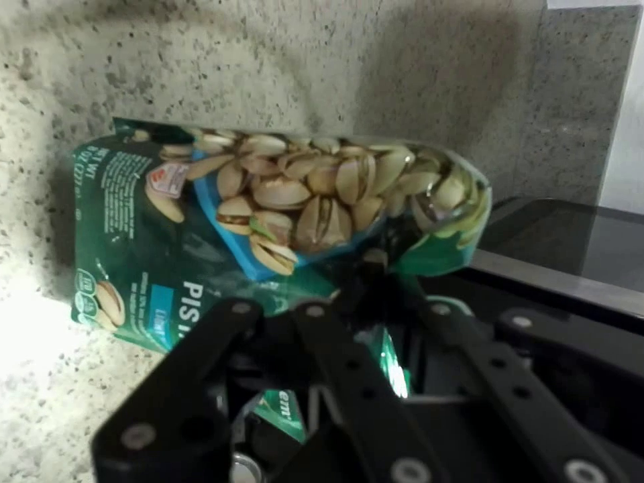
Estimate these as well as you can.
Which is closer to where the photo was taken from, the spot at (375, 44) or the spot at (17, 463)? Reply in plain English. Closer: the spot at (17, 463)
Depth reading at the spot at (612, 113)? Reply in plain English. Approximately 61.3 cm.
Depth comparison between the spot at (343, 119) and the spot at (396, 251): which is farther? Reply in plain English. The spot at (343, 119) sits farther back.
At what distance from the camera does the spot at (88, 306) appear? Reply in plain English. I'd estimate 20.8 cm.
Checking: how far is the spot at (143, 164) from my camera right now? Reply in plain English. Estimated at 18.5 cm.
